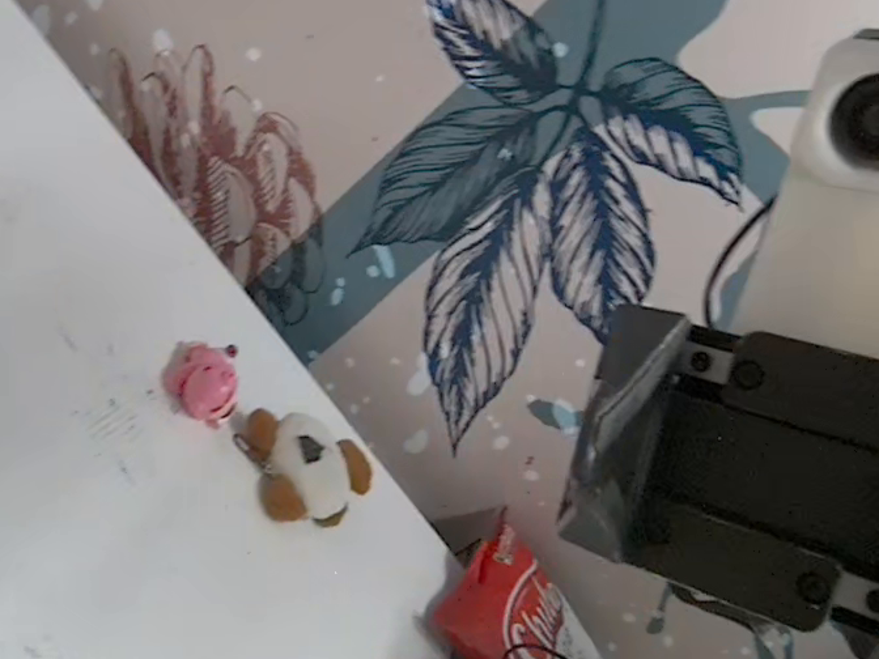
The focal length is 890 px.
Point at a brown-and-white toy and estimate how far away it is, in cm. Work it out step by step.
Pixel: (314, 472)
Opposite edges: (240, 432), (350, 504)
Span in pixels = √((350 - 240)² + (504 - 432)²) = 131 px
True span ≈ 8.8 cm
Depth = focal length · true span / span in pixels = 890 · 8.8 / 131 = 59.8 cm
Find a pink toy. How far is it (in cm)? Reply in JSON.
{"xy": [203, 381], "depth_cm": 56.9}
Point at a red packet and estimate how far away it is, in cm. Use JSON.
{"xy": [510, 603], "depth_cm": 68.0}
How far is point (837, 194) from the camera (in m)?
0.23
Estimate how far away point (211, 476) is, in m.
0.56
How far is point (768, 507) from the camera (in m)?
0.24
